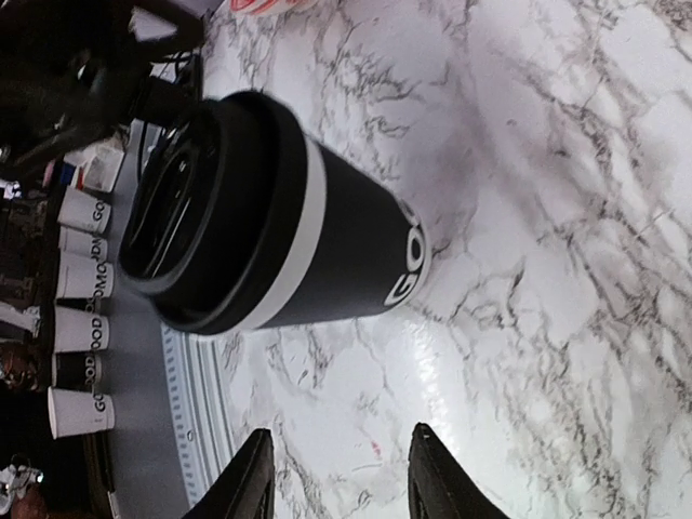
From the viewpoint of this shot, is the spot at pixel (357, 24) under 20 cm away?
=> No
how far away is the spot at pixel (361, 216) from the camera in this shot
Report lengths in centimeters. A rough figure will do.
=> The camera is 13 cm from the spot at pixel (361, 216).
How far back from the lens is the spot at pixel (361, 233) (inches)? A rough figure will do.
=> It's 5 in away.
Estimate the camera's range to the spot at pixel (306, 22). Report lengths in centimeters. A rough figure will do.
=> Estimated at 30 cm.
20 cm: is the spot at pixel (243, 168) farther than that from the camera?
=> No
